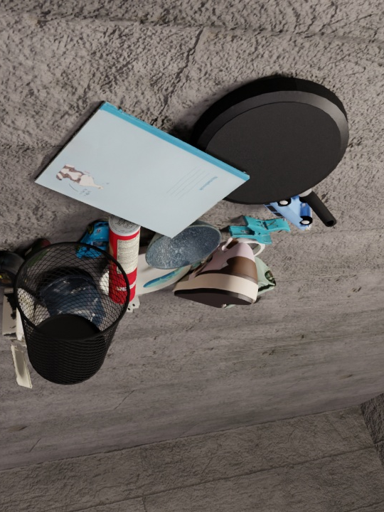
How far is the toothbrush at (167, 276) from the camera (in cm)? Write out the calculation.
Edges: (145, 287), (204, 262)
Physical span across the view ~ 12.2 cm
Apparent span = sqrt((204 - 145)**2 + (287 - 262)**2) = 64 px
Focal length ~ 650 px
Distance = focal length * physical span / apparent span = 650 * 12.2 / 64 = 123.9 cm
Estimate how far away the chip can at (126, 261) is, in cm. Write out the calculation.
Edges: (128, 220), (128, 309)
Physical span across the view ~ 15.2 cm
Apparent span = 309 - 220 = 89 px
Distance = focal length * physical span / apparent span = 650 * 15.2 / 89 = 111.0 cm
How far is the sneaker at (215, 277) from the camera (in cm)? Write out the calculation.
Edges: (174, 288), (258, 288)
Physical span across the view ~ 16.6 cm
Apparent span = 258 - 174 = 84 px
Distance = focal length * physical span / apparent span = 650 * 16.6 / 84 = 128.5 cm
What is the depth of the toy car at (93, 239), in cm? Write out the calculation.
Edges: (94, 221), (94, 258)
Physical span across the view ~ 6.4 cm
Apparent span = 258 - 221 = 37 px
Distance = focal length * physical span / apparent span = 650 * 6.4 / 37 = 112.4 cm
